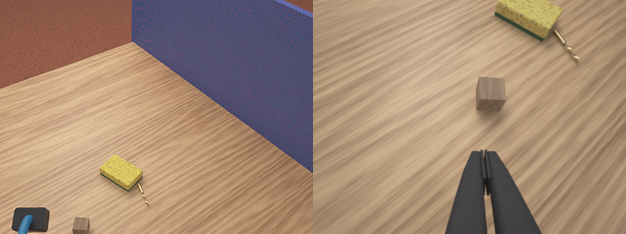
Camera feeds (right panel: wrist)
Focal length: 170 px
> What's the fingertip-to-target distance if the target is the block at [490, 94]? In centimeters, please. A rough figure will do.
11
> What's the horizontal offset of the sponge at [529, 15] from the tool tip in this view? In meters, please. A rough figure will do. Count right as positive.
0.09
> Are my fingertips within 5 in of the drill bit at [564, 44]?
no
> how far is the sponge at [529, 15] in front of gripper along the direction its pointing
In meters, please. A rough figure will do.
0.23
